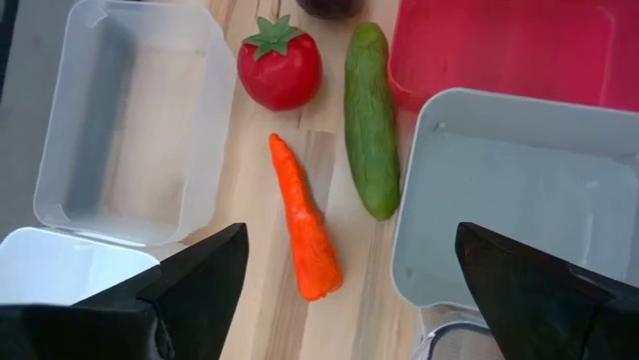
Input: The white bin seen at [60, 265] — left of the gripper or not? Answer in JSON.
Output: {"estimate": true}
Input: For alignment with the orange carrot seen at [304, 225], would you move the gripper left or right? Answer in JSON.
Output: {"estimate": "left"}
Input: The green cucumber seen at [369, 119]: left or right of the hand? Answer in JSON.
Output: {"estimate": "right"}
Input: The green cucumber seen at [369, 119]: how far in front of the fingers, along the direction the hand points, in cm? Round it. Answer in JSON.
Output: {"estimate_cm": 15}
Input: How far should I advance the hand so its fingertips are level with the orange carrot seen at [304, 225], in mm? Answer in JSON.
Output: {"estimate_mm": 137}
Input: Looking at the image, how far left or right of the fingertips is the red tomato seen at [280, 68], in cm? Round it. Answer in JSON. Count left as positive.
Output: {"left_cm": 4}
